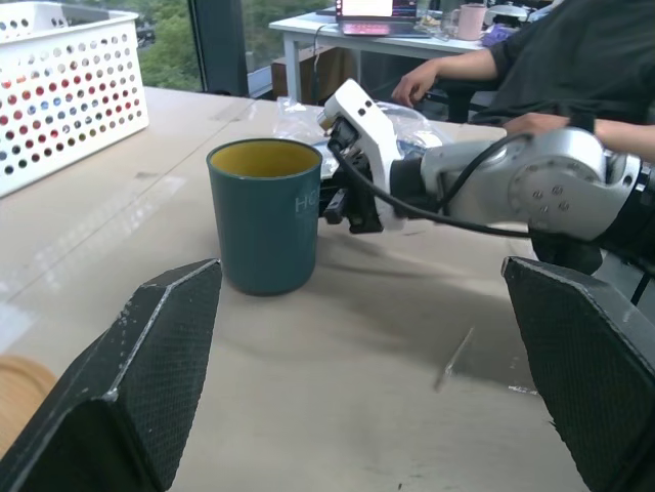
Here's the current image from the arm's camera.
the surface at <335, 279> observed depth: 31.7 cm
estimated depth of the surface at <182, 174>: 44.6 cm
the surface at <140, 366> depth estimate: 6.1 cm
